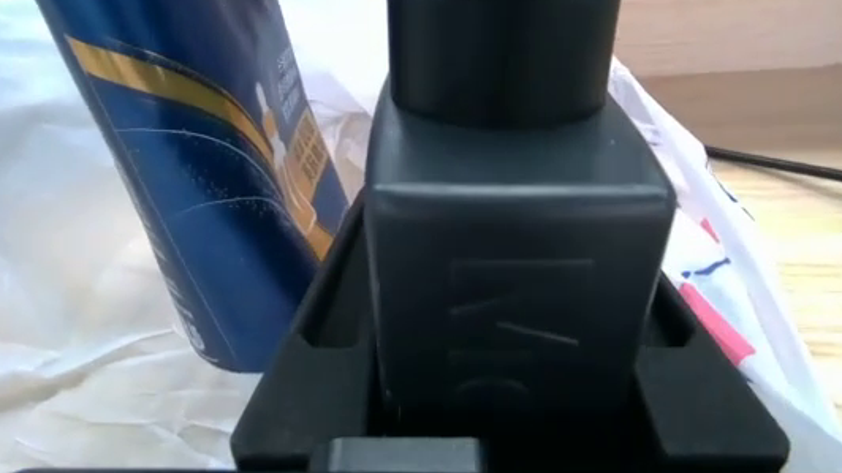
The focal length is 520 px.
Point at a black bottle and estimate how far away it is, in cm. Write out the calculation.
Pixel: (523, 196)
Endpoints: (366, 181), (668, 181)
Size in the image = 668 - 366 = 302 px
Actual size: about 3.3 cm
Depth = focal length * actual size / size in the image = 520 * 3.3 / 302 = 5.7 cm
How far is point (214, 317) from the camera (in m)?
0.131
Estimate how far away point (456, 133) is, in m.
0.065
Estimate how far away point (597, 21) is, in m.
0.060
